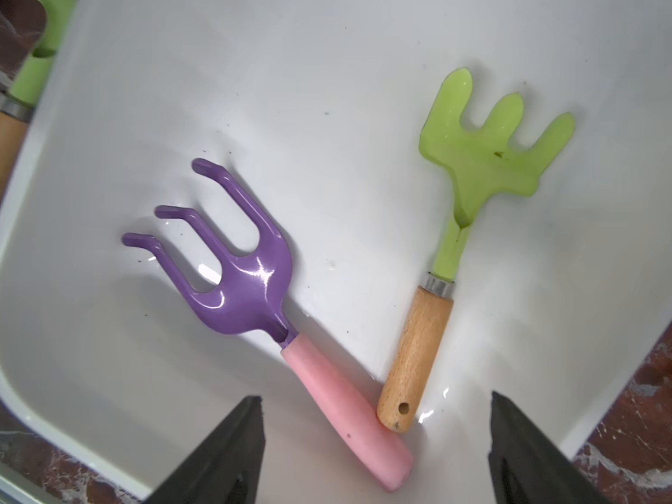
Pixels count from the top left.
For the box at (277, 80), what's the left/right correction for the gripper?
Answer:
0.058 metres to the left.
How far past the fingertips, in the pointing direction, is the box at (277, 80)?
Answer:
0.136 metres.
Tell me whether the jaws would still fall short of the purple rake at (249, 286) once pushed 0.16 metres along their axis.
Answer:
No.
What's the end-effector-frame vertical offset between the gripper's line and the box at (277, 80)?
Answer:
0.084 metres up.
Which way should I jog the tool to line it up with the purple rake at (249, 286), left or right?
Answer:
Left.
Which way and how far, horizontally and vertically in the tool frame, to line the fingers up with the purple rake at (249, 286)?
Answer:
0.076 metres to the left, 0.021 metres down.
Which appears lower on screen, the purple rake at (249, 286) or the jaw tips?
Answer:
The jaw tips.
